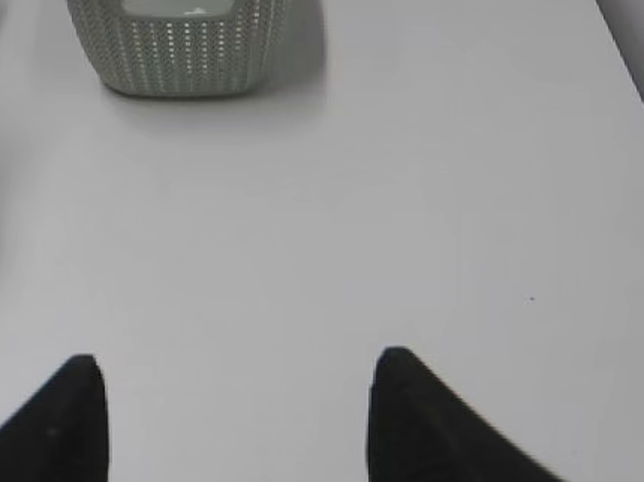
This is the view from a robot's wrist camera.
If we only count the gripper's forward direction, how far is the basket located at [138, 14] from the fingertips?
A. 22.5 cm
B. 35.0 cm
B
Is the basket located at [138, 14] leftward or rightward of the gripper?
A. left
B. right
A
